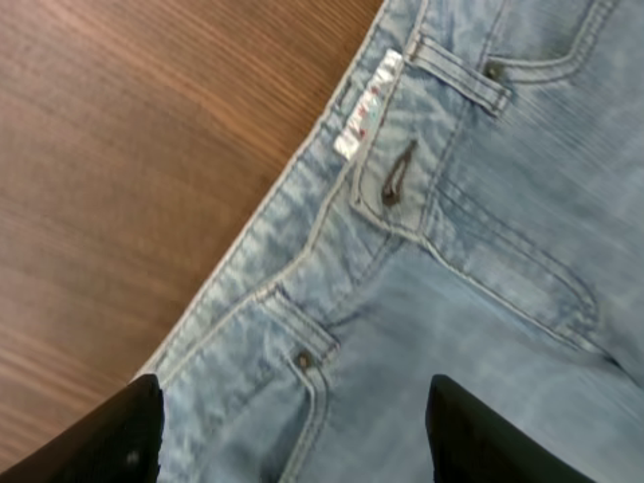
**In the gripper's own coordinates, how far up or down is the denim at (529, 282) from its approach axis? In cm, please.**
Move 5 cm down.

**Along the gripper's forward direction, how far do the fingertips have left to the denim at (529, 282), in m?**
0.13 m more.

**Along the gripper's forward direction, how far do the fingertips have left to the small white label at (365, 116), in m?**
0.13 m more.

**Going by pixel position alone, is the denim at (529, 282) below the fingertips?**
No.

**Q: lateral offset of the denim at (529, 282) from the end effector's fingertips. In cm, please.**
12 cm right, roughly.

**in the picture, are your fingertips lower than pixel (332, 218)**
Yes.

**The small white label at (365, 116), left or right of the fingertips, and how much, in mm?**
31 mm right or so.

